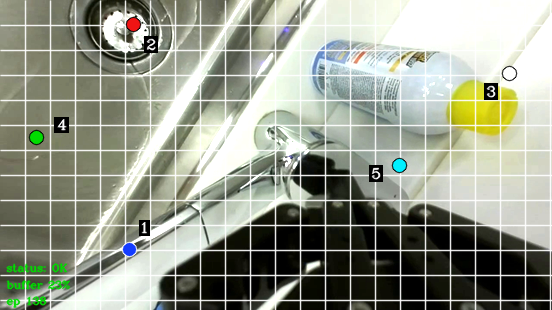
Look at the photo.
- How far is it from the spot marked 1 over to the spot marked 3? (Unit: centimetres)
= 31.5
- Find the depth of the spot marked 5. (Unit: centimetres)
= 28.7
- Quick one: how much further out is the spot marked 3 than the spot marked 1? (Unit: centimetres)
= 6.3
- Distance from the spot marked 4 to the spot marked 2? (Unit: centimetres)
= 18.6
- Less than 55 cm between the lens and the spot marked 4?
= yes
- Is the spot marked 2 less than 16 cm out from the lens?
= no
